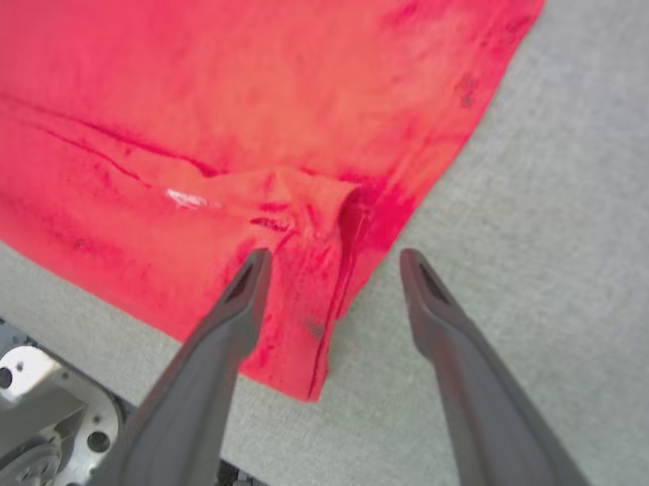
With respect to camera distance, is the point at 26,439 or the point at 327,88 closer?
the point at 327,88

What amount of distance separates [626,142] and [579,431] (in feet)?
0.422

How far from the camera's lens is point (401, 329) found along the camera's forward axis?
0.145 m

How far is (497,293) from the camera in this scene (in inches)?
5.53

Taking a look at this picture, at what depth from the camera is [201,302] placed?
0.150m

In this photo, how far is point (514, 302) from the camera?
14.0 centimetres

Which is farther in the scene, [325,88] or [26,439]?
[26,439]

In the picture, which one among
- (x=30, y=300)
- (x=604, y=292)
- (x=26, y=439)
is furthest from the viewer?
(x=26, y=439)

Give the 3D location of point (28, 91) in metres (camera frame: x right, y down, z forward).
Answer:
(-0.143, -0.073, 0.155)

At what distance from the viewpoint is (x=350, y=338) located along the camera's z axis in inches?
5.84

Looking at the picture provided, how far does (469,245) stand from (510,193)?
2.8 centimetres

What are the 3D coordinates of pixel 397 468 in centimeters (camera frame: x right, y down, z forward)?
(3.4, 10.6, 15.3)

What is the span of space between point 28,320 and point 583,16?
1.026ft

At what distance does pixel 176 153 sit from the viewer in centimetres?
14.9

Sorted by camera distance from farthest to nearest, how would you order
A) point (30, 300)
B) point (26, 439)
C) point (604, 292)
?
point (26, 439), point (30, 300), point (604, 292)

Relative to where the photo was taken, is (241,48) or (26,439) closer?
(241,48)

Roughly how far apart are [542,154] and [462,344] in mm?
106

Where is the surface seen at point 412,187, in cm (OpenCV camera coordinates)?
(3.7, -2.4, 13.9)

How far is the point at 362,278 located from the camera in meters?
0.144

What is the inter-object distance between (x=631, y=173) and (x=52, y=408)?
1.697ft

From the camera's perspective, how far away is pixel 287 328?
0.479ft

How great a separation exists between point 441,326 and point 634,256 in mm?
120

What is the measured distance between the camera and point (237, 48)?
5.67 inches
